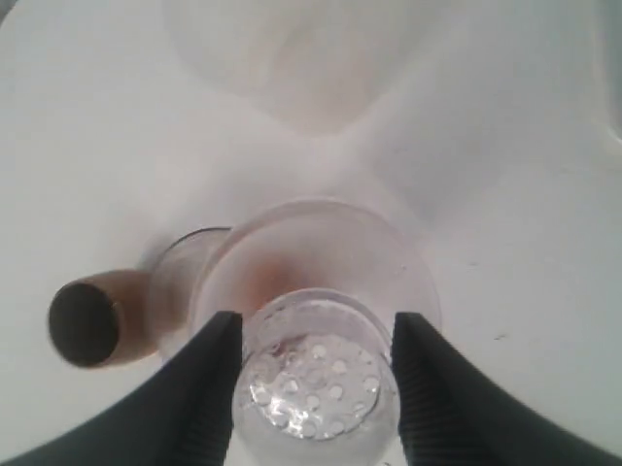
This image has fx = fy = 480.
### Need depth of the spot at (x=578, y=222) from the camera. Answer in centimetres. Number only.
33.4

### In this photo, does the spot at (x=92, y=36) lie less than 70 cm from the point the shot was taken from?
yes

### Say how much deeper the spot at (x=22, y=268) sits than the spot at (x=515, y=345). Answer in centimetres. Number only.
12.9

### Estimate the distance from the camera to the spot at (x=397, y=195). Answer in centimetres. Number only.
36.8

### depth of the spot at (x=166, y=172)
Answer in centimetres. Number only.
42.9

### Is the spot at (x=146, y=345) less than 80 cm away from where the picture was taken?
yes

